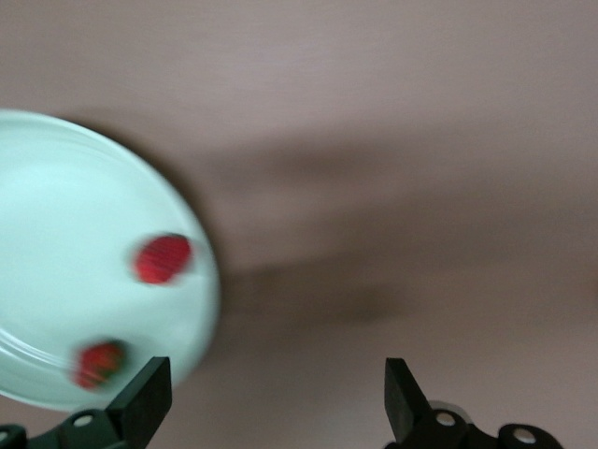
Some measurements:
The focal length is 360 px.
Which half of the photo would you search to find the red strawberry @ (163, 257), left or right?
left
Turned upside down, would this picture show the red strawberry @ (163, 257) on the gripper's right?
yes
